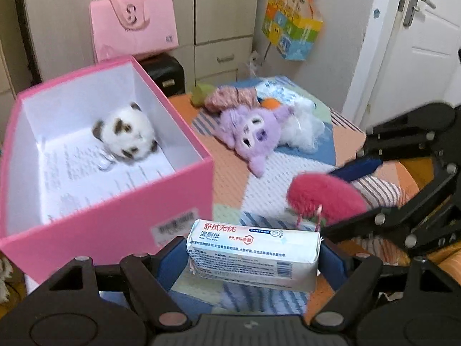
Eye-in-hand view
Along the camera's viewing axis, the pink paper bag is 788 millimetres out.
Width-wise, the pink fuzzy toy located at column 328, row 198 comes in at 50 millimetres.
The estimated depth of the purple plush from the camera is 367 millimetres.
